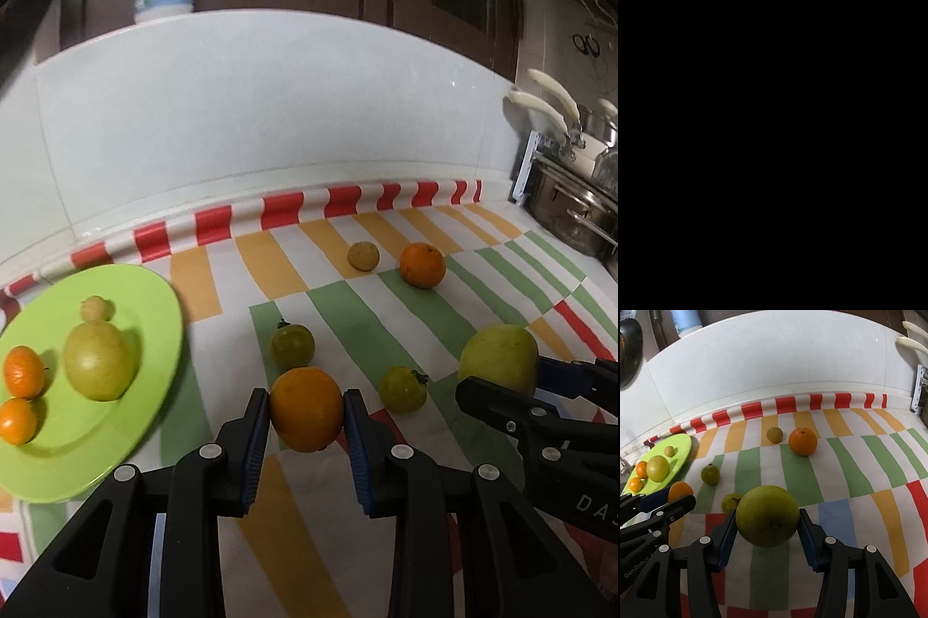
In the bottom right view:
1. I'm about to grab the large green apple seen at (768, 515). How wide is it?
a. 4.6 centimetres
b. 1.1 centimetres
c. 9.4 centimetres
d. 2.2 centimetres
a.
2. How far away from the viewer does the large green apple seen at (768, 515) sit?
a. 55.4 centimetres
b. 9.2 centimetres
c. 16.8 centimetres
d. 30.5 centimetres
b.
